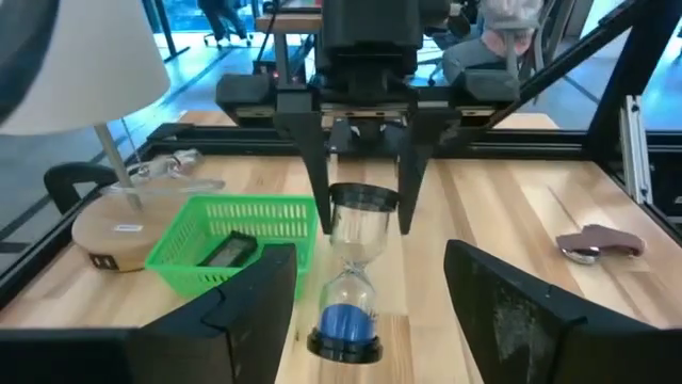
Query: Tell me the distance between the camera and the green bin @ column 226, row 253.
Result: Approximately 37.8 cm
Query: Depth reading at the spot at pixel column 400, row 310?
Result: Approximately 33.3 cm
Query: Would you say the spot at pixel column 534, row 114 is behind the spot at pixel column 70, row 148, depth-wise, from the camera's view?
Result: No
